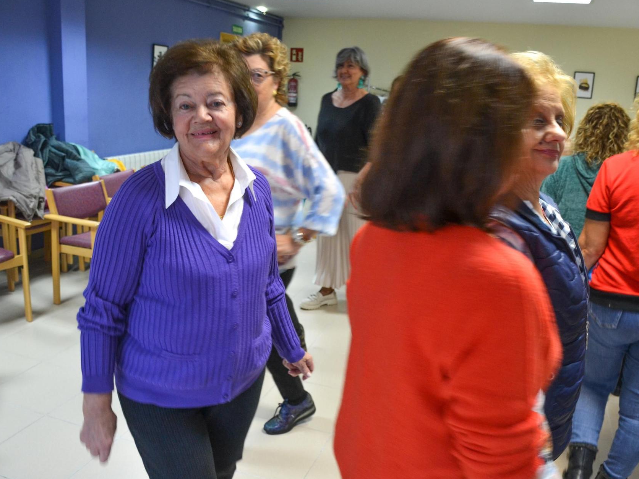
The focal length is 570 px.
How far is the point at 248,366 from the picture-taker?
1.43 m

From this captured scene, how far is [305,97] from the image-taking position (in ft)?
31.6

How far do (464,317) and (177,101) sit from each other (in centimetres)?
96

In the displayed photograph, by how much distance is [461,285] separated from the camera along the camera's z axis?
2.46 ft

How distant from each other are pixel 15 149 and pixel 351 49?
9.64 ft

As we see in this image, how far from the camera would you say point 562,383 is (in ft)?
3.68

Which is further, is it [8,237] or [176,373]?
[8,237]

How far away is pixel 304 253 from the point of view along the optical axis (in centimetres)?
572

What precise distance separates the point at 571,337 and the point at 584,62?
28.0 ft

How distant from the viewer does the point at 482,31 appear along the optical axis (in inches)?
342

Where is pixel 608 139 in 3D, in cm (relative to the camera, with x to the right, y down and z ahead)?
(120, -41, 234)

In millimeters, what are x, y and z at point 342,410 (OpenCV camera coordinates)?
(42, 309, 1038)

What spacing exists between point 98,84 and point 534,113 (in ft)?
19.5

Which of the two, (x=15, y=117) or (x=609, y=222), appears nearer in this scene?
(x=609, y=222)

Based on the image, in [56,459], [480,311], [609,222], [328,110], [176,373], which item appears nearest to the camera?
[480,311]

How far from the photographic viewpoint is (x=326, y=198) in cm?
218

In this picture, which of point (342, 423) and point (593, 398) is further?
point (593, 398)

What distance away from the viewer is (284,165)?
2.20 m

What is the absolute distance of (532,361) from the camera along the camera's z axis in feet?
2.42

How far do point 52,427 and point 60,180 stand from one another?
290cm

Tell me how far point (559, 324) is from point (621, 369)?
174cm

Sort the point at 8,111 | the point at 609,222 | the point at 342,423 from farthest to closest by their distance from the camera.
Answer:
the point at 8,111
the point at 609,222
the point at 342,423

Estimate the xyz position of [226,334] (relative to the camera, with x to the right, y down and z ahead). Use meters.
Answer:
(-0.22, 0.22, 1.35)
